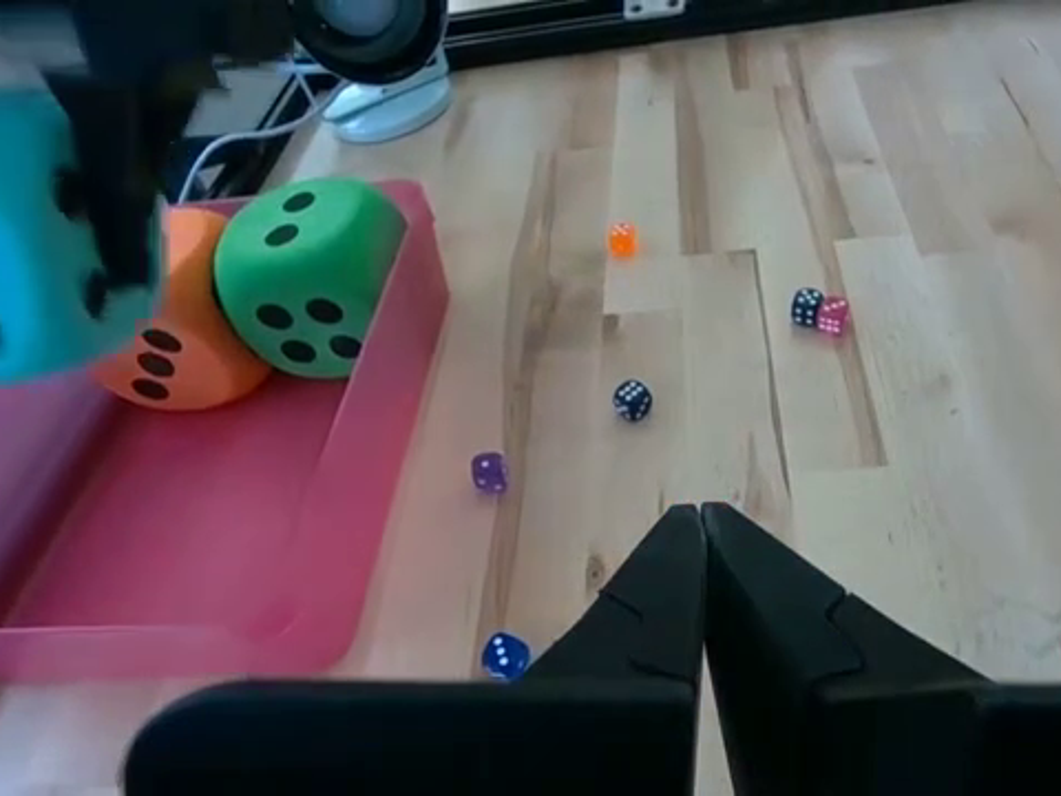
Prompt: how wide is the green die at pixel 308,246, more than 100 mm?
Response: no

